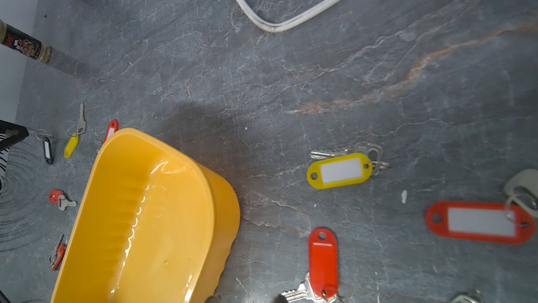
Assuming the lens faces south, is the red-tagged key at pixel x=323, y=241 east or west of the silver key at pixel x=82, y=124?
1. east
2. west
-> 2
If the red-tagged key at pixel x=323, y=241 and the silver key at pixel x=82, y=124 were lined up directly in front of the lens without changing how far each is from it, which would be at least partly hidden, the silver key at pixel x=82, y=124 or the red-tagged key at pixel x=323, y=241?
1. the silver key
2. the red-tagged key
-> 1
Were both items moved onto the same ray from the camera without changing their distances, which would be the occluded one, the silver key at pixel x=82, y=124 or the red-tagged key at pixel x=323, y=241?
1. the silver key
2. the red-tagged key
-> 1
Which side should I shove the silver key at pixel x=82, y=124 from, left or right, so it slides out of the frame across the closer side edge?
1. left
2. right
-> 2
